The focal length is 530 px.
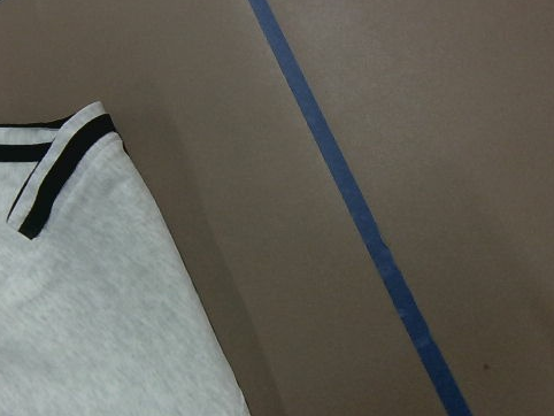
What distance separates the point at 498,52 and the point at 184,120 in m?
0.18

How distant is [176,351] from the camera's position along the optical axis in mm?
274

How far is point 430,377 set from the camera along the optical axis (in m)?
0.26

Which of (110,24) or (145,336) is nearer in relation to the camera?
(145,336)

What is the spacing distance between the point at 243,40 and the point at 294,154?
3.24 inches

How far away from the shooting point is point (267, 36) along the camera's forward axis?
320 millimetres

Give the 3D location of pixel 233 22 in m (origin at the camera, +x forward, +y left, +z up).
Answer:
(0.328, 0.027, 0.116)

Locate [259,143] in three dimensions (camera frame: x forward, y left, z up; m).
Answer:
(0.305, 0.010, 0.037)

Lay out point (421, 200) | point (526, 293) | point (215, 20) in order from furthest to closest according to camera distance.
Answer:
point (215, 20) > point (421, 200) > point (526, 293)

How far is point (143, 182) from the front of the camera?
30.0 cm

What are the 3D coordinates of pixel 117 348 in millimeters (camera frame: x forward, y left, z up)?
(287, 86, -76)

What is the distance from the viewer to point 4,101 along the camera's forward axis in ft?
1.16

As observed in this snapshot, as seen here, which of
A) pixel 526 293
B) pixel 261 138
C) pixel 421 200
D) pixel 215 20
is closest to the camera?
pixel 526 293

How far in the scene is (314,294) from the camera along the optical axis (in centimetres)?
27.9

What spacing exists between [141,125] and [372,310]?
176 mm

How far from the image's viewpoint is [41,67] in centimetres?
35.3

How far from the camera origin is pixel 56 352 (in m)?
0.29

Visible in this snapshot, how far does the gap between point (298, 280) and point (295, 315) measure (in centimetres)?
1.8

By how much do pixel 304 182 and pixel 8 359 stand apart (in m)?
0.19

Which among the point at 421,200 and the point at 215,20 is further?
the point at 215,20

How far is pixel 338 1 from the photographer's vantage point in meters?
0.32

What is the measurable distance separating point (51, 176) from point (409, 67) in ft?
0.69
